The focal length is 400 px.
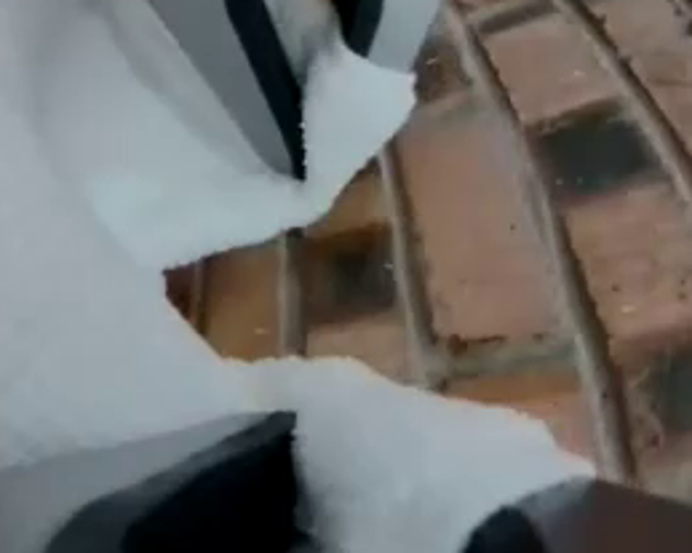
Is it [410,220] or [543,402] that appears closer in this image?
[543,402]

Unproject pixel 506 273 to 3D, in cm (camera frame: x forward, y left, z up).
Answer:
(16.1, -6.5, 0.0)

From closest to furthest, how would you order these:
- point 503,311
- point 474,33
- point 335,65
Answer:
point 335,65, point 503,311, point 474,33

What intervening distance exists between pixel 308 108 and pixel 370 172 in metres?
0.075

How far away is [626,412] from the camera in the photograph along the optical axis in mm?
126

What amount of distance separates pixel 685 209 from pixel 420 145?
122mm

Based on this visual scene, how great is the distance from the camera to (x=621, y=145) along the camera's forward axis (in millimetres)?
151

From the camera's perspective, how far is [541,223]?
16.0 centimetres

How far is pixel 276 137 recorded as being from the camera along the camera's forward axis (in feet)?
0.467

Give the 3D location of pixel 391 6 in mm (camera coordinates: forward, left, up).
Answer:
(111, -16, 85)

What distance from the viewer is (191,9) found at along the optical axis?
102 mm

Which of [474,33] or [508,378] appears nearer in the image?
[508,378]

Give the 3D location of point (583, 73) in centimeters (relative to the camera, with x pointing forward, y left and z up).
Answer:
(16.7, -11.8, 9.4)

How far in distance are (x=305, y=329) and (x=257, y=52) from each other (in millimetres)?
126

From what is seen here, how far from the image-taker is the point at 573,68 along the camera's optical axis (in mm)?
171

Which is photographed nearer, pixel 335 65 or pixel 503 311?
pixel 335 65

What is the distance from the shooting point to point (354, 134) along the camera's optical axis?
0.140 metres

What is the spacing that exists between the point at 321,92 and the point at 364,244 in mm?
82

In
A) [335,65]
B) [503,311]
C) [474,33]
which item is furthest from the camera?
[474,33]

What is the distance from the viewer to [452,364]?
160mm

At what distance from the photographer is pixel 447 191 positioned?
0.183 meters

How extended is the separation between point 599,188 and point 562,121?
0.124 feet

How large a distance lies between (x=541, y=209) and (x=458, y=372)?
0.075m
